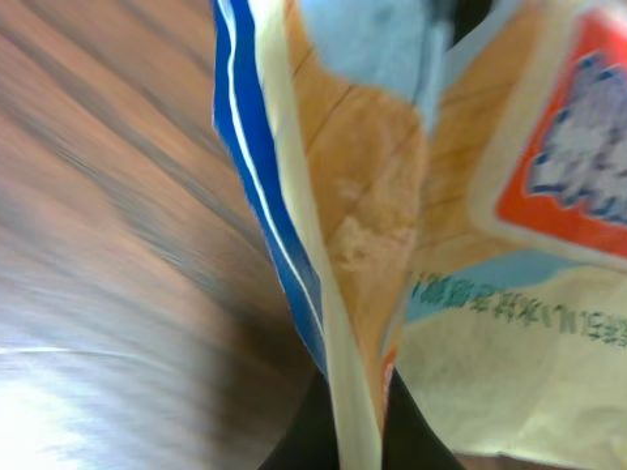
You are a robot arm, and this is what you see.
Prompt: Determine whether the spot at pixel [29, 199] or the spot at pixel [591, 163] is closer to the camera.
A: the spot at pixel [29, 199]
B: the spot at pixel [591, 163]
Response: A: the spot at pixel [29, 199]

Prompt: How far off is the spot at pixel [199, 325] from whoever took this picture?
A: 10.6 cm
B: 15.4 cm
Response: A: 10.6 cm

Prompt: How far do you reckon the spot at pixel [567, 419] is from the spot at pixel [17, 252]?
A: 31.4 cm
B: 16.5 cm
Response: B: 16.5 cm

